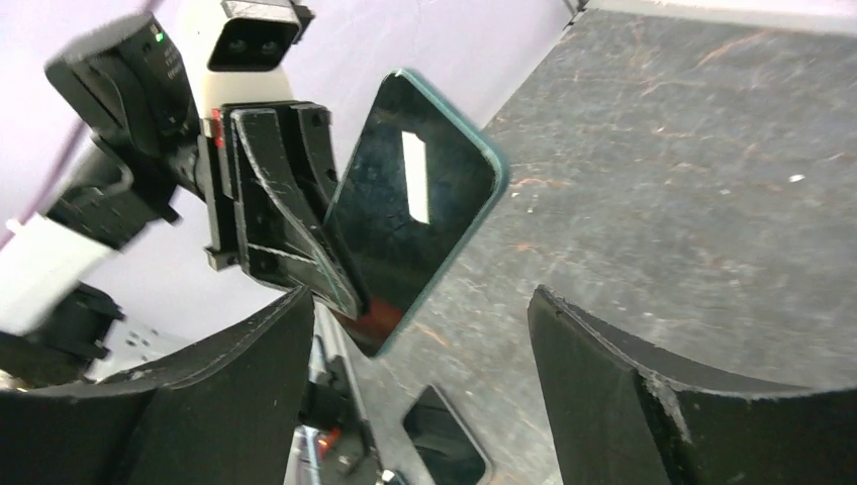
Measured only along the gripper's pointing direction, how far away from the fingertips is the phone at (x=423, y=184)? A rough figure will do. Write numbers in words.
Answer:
five centimetres
